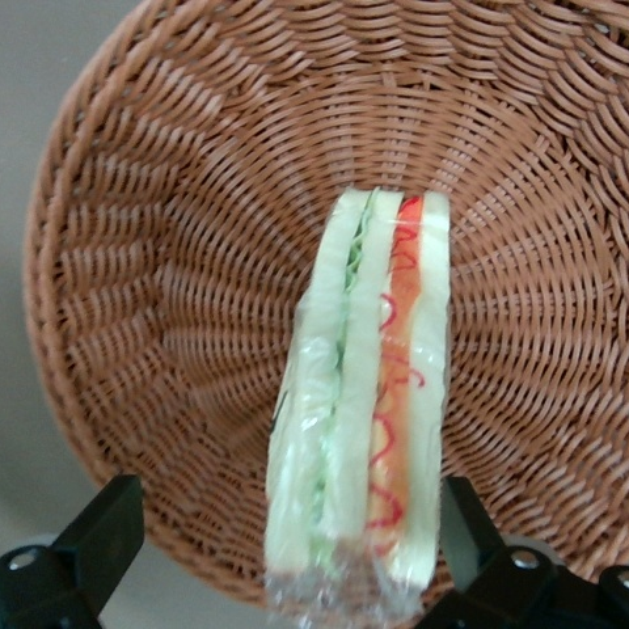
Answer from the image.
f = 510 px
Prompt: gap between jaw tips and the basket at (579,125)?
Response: Approx. 176 mm.

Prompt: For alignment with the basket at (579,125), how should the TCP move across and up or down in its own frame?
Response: Right: 111 mm, up: 123 mm.

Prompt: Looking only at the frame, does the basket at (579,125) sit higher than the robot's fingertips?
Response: Yes.

